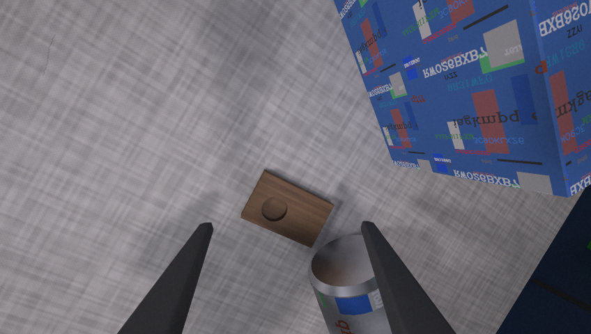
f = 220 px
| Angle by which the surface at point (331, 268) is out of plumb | 0° |
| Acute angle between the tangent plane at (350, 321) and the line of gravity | 57° |
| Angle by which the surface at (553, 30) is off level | 0° |
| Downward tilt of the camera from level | 77° |
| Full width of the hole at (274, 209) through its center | 2 cm |
